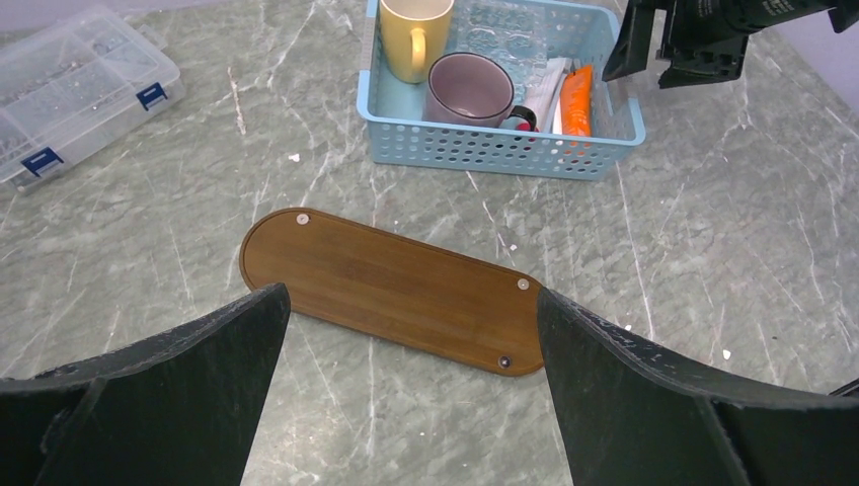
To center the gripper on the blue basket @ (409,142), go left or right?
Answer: left
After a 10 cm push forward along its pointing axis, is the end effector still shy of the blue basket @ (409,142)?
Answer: yep
